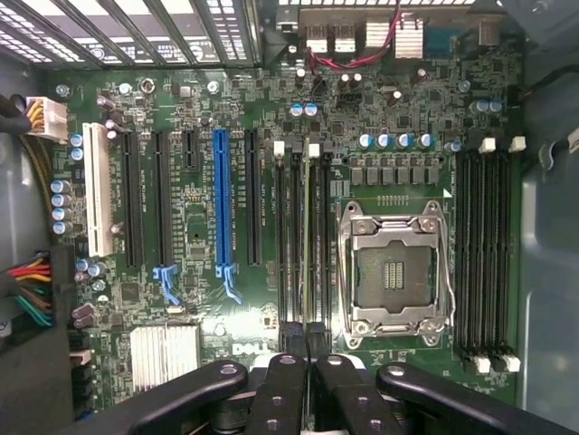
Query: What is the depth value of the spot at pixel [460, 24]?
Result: approximately 222 mm
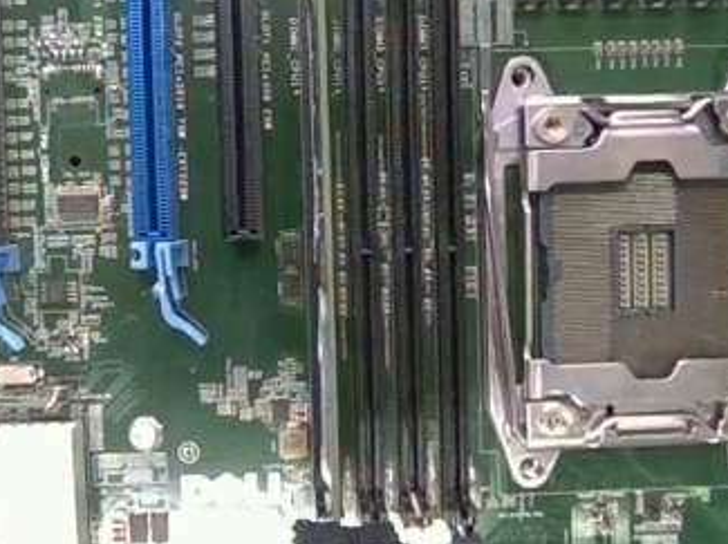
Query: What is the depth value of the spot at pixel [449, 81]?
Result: approximately 211 mm
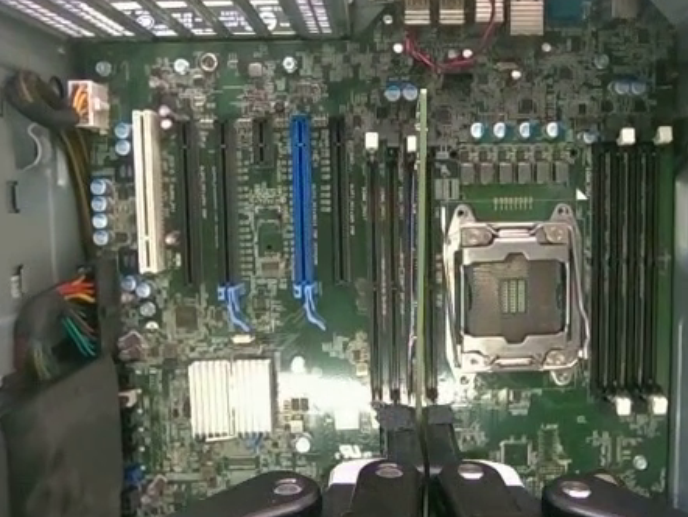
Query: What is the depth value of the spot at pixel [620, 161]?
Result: approximately 325 mm
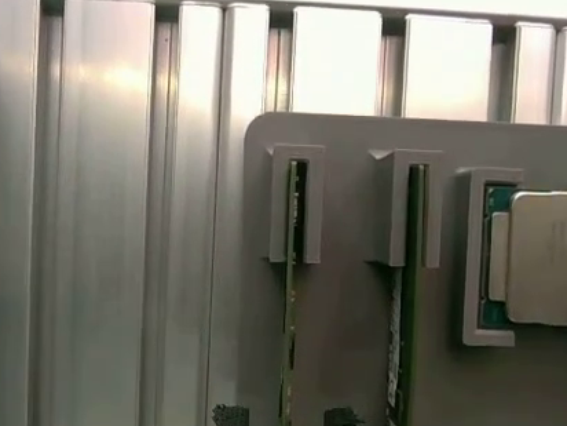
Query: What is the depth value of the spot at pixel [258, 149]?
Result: approximately 187 mm
